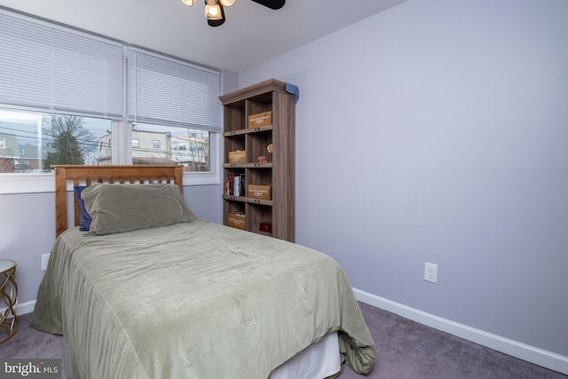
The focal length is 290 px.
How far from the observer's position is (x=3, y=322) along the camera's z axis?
6.53 feet

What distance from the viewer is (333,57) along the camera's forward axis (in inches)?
101

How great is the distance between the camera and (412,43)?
208 centimetres

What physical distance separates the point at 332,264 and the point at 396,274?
38.5 inches

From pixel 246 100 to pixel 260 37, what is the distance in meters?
0.62

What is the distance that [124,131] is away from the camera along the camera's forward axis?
2744mm

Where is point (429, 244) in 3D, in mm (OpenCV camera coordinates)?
(1025, 389, 2043)

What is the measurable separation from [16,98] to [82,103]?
42 centimetres

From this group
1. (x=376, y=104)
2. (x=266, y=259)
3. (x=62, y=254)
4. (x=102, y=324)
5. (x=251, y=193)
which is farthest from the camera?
(x=251, y=193)

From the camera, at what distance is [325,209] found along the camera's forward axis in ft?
8.78

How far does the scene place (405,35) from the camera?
2109 mm

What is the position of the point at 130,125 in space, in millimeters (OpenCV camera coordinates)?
(-1479, -617, 2793)

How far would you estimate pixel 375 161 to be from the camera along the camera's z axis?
2.31 meters

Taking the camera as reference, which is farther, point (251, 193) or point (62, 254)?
point (251, 193)

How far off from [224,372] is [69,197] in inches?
84.7

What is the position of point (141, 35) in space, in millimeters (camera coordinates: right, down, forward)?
(-1255, -1352, 2547)

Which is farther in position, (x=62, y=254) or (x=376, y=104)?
(x=376, y=104)

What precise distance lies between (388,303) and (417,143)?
126cm

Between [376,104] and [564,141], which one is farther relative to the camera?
[376,104]

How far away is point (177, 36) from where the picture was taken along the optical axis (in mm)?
2568

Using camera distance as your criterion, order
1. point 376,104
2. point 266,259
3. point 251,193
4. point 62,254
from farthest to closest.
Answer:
point 251,193
point 376,104
point 62,254
point 266,259

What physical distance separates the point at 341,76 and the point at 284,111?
60 cm

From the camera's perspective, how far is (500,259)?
5.73 feet
